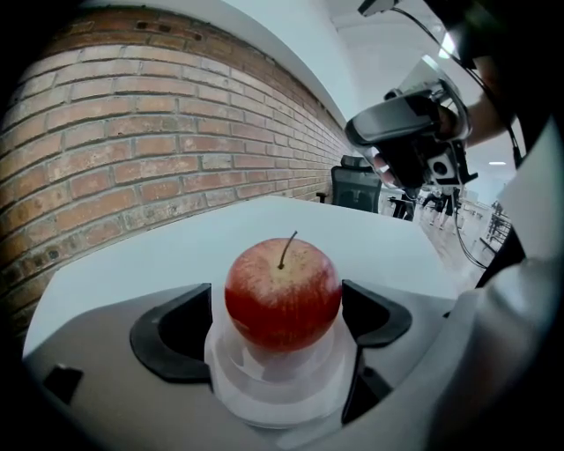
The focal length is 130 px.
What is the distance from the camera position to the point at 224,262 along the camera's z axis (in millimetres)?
188

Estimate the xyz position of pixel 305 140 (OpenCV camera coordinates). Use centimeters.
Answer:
(15.7, -55.4, 78.9)

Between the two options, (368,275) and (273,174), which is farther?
(273,174)

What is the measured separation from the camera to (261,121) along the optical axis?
0.474 m

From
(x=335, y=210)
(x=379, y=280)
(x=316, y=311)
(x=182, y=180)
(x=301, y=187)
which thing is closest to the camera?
(x=316, y=311)

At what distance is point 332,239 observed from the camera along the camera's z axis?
0.246m

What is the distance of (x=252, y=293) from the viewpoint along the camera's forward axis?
7.1 cm

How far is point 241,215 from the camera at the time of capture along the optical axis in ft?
1.219

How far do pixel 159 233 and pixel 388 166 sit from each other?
0.438m

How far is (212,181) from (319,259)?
0.419m

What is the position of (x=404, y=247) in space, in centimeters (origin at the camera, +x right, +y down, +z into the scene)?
(24.0, 4.7, 20.5)

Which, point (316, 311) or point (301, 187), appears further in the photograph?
point (301, 187)

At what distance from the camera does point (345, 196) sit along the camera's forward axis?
1195 mm

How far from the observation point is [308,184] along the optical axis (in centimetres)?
96.0

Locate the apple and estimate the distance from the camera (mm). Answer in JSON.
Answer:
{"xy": [283, 290], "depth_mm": 70}

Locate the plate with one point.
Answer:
(277, 391)

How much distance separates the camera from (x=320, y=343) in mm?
88

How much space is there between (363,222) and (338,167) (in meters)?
1.134

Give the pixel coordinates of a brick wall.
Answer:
(133, 133)

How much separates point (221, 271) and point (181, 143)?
362 mm
